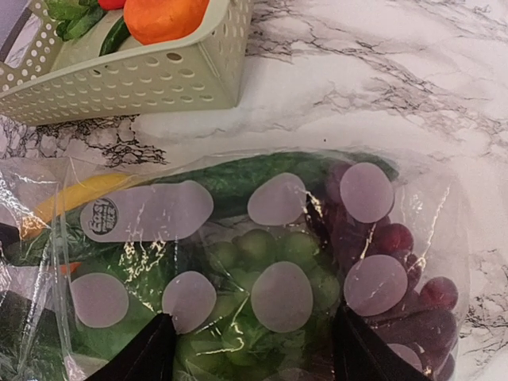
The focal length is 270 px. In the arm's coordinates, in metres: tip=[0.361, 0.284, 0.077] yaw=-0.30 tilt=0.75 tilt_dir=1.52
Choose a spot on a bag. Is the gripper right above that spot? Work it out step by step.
Bag: pixel (294, 265)
Going straight down, the gripper lands at: (254, 325)
Offset right in the image ≈ 0.016 m
Offset up in the image ≈ 0.023 m
Image right, in the arm's axes = (cos(yaw), sin(yaw)) = (cos(-0.30), sin(-0.30)) = (0.955, -0.296)
Image up, in the arm's axes = (-sin(yaw), cos(yaw)) = (0.296, 0.955)
Move = offset right × image right + offset up × image up = 0.016 × (0.955, -0.296) + 0.023 × (0.296, 0.955) = (0.022, 0.017) m
Goal = tip + move = (0.361, 0.284) + (0.022, 0.017) = (0.383, 0.301) m
Length of the move = √(0.022² + 0.017²) = 0.028 m
Lined up (within 0.02 m)? 0.028 ≥ 0.02, so no
